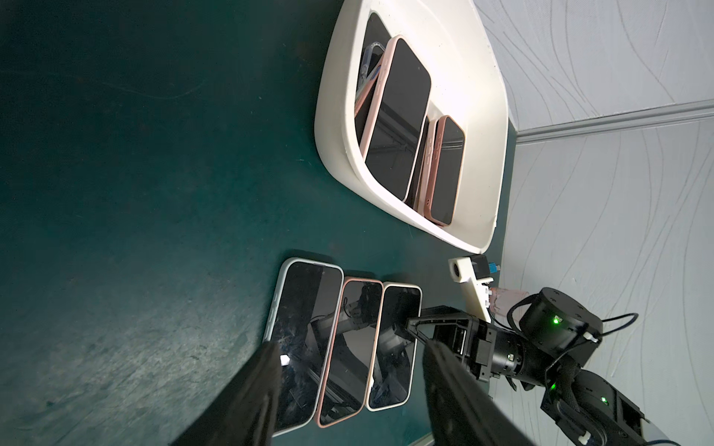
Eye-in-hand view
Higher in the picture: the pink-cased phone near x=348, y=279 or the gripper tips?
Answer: The pink-cased phone near x=348, y=279
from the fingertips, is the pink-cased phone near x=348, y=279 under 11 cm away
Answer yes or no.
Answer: No
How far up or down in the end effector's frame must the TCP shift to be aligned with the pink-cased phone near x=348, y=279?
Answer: Down 9.7 cm
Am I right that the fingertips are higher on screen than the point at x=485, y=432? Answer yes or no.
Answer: Yes
